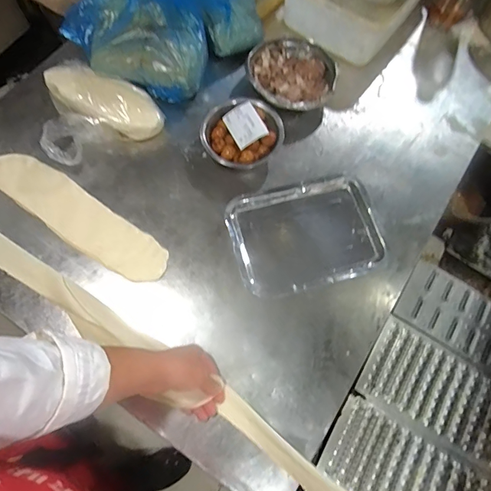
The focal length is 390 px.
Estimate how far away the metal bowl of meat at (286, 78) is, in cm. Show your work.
Edges: (246, 71), (337, 71)
Physical size: about 17.9 cm
Size in pixels = 337 - 246 = 91 px
Depth = focal length * physical size / size in pixels = 390 * 17.9 / 91 = 76.7 cm
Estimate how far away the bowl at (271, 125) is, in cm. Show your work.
Edges: (199, 134), (285, 134)
Physical size: about 15.3 cm
Size in pixels = 285 - 199 = 86 px
Depth = focal length * physical size / size in pixels = 390 * 15.3 / 86 = 69.4 cm
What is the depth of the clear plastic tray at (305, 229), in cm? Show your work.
Edges: (234, 253), (374, 217)
Physical size: about 24.5 cm
Size in pixels = sqrt((374 - 234)^2 + (253 - 217)^2) = 145 px
Depth = focal length * physical size / size in pixels = 390 * 24.5 / 145 = 65.9 cm
